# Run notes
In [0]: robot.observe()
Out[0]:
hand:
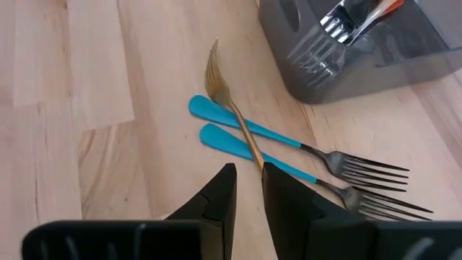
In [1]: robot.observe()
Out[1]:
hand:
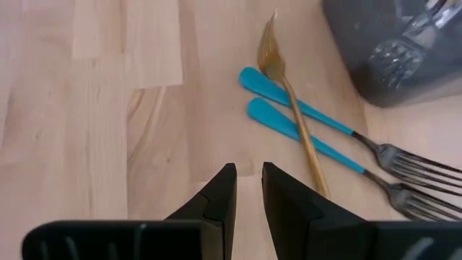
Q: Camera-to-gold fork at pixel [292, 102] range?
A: 18.3 centimeters
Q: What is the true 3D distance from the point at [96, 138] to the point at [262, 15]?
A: 17.4 centimeters
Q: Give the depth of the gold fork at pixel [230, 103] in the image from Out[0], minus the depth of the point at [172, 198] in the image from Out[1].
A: 3.4 centimeters
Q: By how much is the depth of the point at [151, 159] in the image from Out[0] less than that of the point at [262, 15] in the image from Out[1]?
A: 2.9 centimeters
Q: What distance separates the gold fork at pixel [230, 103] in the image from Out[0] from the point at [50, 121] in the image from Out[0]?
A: 14.6 centimeters
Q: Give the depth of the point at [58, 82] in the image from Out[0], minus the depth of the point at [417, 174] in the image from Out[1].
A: 2.6 centimeters
